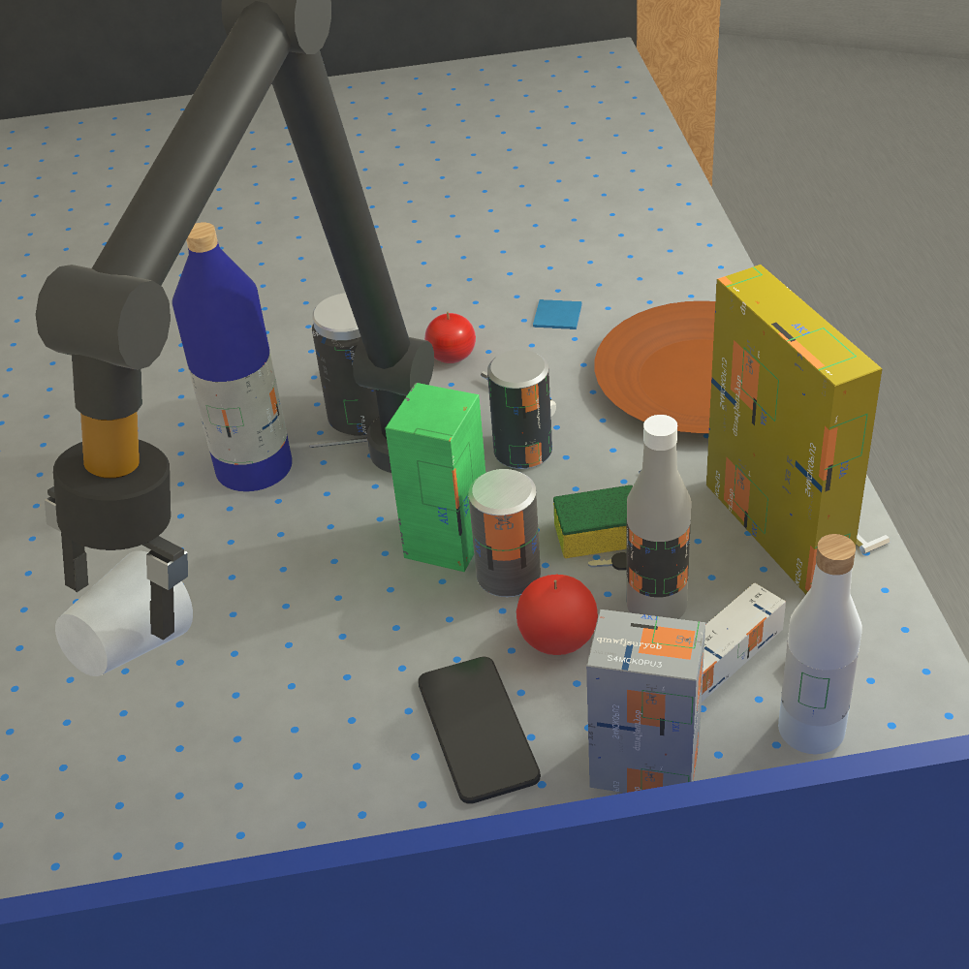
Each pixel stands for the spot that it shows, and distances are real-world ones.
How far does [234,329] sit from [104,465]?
1.432 ft

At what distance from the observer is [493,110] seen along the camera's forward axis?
2.226 meters

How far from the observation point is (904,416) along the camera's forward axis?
271.5cm

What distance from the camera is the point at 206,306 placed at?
1.444m

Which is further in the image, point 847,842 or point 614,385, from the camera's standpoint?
point 614,385

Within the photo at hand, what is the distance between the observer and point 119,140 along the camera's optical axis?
7.334 feet

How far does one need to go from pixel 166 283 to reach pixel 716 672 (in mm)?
980

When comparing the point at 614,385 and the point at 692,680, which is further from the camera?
the point at 614,385

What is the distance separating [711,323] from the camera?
69.26 inches

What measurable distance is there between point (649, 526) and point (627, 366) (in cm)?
42.3

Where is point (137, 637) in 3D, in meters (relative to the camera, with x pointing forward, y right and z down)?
(1.133, -0.274, 0.120)

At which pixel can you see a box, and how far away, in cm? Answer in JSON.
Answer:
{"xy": [436, 473], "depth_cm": 140.4}

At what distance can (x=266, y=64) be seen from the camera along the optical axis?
3.700ft

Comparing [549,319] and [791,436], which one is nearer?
[791,436]

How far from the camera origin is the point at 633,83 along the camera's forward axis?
2.262m

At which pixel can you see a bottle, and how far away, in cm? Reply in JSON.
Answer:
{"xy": [822, 654], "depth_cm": 120.0}

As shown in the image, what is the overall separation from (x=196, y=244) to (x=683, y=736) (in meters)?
0.673

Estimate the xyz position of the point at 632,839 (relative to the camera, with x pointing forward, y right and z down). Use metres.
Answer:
(1.017, 0.105, 0.251)

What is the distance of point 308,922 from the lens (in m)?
1.022
